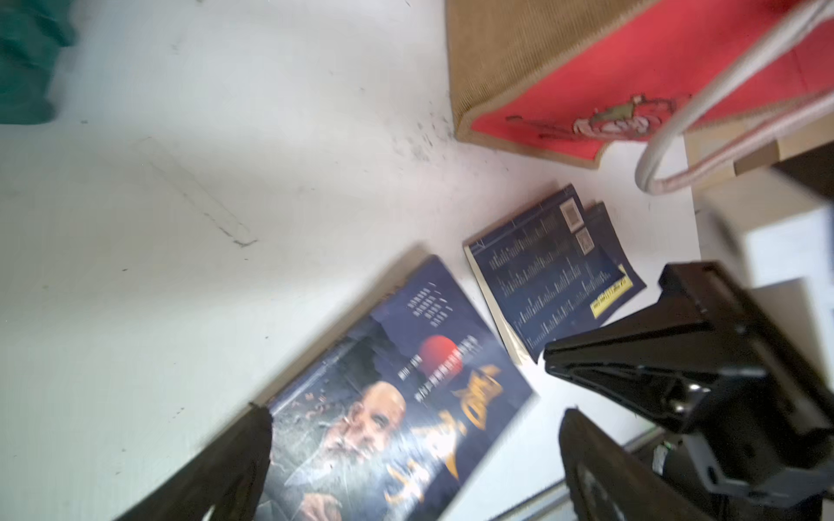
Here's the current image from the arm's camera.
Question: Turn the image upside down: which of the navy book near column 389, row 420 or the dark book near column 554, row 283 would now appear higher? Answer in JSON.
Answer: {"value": "the navy book"}

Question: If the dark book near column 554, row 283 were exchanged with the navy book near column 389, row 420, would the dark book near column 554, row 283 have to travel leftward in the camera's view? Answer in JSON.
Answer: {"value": "yes"}

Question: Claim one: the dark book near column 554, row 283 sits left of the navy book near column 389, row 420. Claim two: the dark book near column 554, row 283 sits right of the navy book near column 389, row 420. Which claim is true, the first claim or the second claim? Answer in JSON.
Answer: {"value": "the second claim"}

